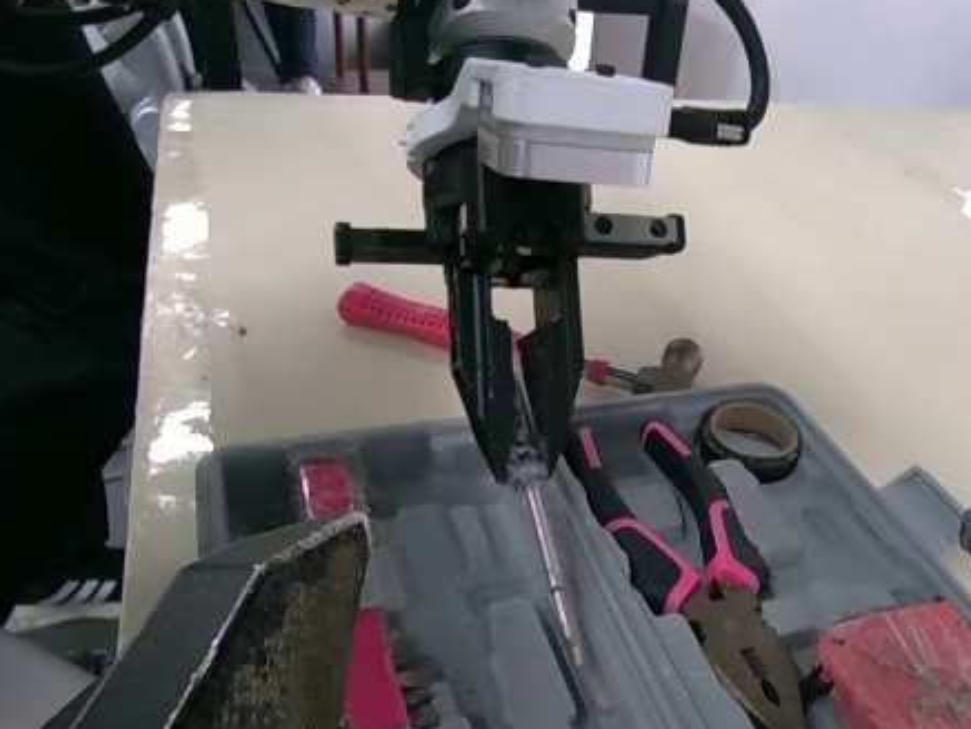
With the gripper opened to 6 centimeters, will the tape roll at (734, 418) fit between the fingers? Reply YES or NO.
YES.
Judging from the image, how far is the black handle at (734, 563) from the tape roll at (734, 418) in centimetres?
8.6 centimeters.
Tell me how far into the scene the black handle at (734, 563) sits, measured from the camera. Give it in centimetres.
29.3 centimeters.
